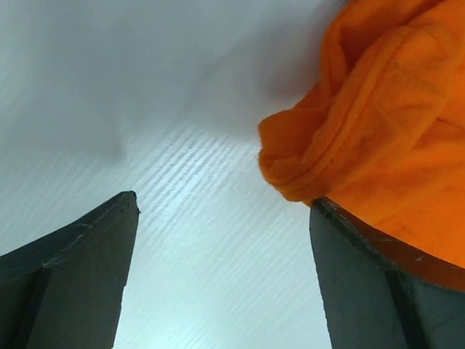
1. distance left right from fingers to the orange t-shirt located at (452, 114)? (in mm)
right by 115 millimeters
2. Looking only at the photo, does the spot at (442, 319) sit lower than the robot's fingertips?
yes
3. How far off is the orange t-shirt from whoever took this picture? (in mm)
187 millimeters
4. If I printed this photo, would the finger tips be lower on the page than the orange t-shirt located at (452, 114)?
yes
